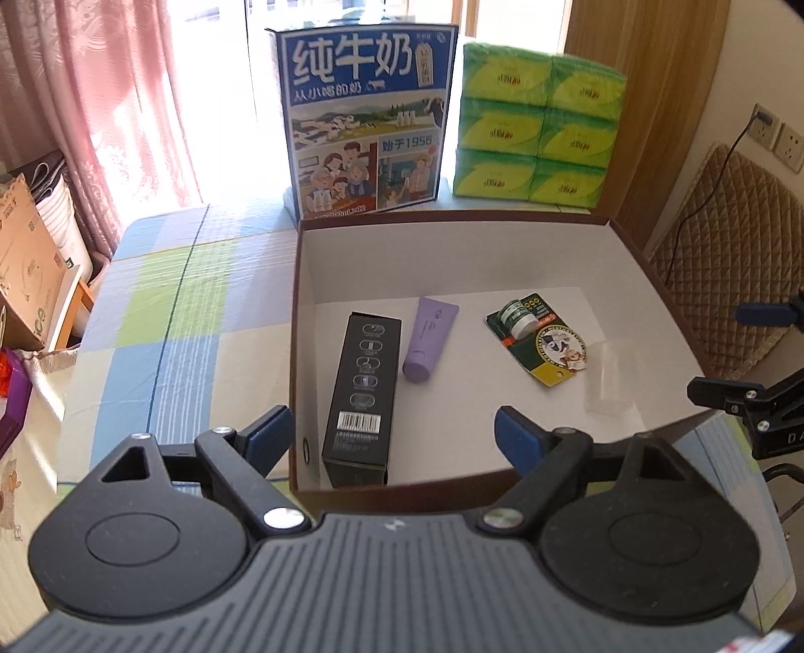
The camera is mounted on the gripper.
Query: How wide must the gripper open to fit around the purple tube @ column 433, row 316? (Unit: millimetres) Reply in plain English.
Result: Side to side, the width of the purple tube @ column 433, row 316 is about 34 mm.
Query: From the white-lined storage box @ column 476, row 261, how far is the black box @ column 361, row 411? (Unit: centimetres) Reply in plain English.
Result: Straight-line distance, the white-lined storage box @ column 476, row 261 to the black box @ column 361, row 411: 22.3 cm.
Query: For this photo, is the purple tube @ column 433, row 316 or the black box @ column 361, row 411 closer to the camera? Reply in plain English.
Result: Between the purple tube @ column 433, row 316 and the black box @ column 361, row 411, the one closer to the camera is the black box.
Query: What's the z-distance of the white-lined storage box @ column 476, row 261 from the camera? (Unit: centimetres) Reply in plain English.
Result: From where the picture was taken, the white-lined storage box @ column 476, row 261 is about 39.9 cm away.
